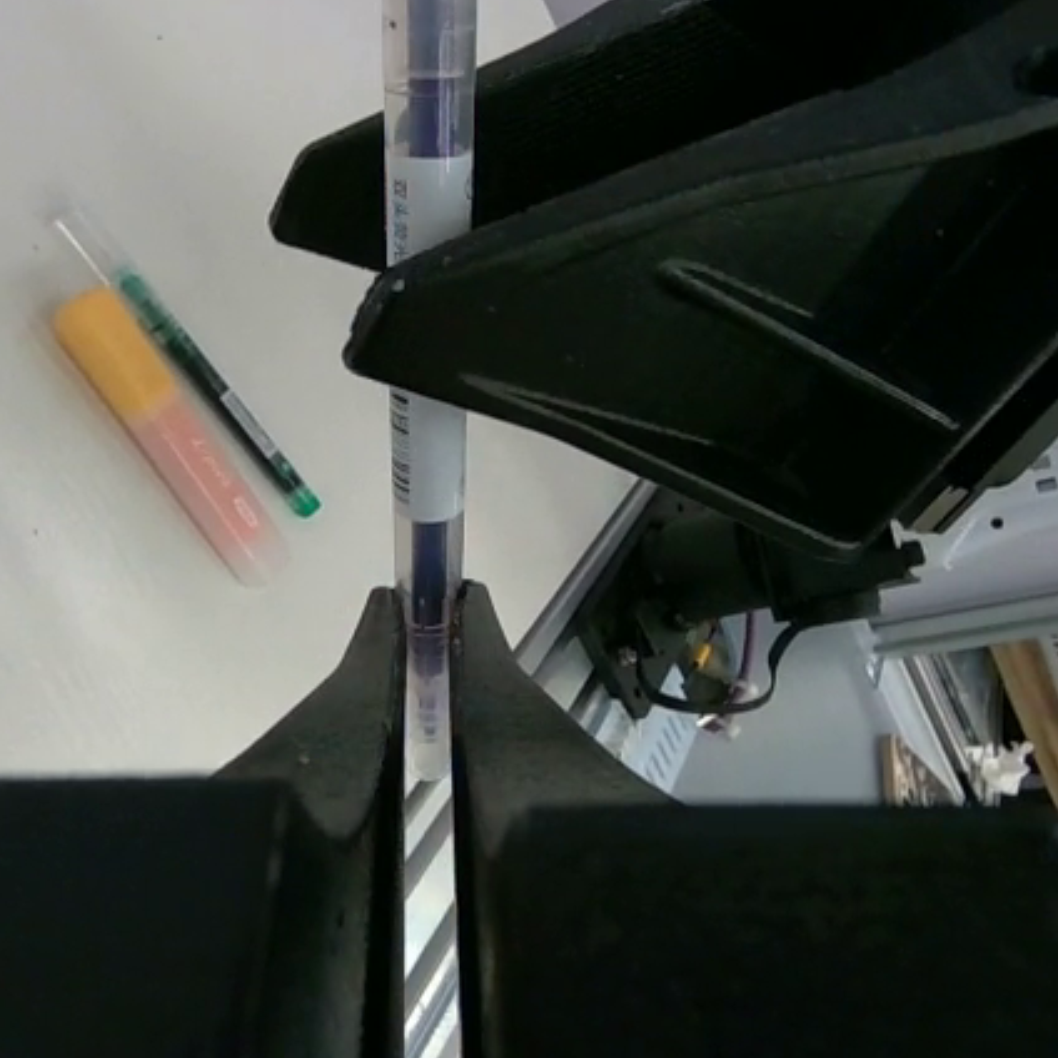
the orange-yellow cap near column 101, row 335 measured length: 4 cm
